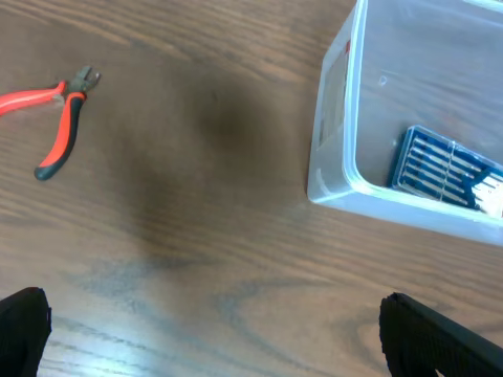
Operator: What translation of the gripper, in its own frame, lands the fingertips on the container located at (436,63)?
Robot: Right by 242 mm, up by 33 mm, forward by 324 mm
Operator: Is the separation between the red pliers and the tool tip below 110 mm? (Y/N)
Robot: N
